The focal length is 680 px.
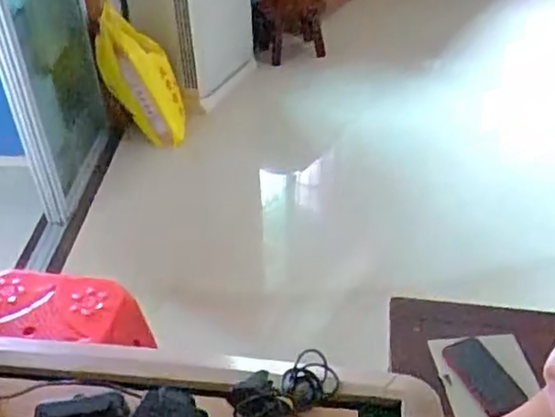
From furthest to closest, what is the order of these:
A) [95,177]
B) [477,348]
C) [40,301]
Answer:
[95,177] > [477,348] > [40,301]

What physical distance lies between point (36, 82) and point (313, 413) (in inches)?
78.71

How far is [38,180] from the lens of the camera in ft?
7.70

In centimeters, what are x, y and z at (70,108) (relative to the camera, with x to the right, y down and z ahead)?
(-80.2, -38.8, 259.5)

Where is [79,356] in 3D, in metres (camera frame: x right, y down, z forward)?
(-0.250, 0.187, 0.833)

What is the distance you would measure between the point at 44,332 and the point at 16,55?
1.45 metres

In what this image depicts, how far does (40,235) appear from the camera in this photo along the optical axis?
95.40 inches

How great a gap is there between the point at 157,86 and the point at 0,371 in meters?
1.95

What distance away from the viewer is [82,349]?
33.13 inches

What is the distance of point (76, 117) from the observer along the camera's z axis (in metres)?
2.64

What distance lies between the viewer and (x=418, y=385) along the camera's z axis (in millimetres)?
832

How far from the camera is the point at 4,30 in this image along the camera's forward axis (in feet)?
7.06

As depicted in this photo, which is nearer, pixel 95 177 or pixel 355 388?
pixel 355 388

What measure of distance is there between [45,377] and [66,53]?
5.565 ft

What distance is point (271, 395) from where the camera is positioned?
2.538ft

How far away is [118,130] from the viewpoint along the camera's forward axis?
108.80 inches

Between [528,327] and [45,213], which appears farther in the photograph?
[45,213]

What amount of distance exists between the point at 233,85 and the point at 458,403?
5.818ft

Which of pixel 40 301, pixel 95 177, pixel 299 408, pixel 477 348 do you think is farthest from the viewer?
pixel 95 177

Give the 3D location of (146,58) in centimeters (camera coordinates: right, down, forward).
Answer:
(-46.0, -52.8, 237.8)

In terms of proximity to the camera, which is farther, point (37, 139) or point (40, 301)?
point (37, 139)

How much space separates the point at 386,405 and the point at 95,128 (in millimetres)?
2154

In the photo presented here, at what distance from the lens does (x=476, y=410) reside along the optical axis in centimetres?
119.5
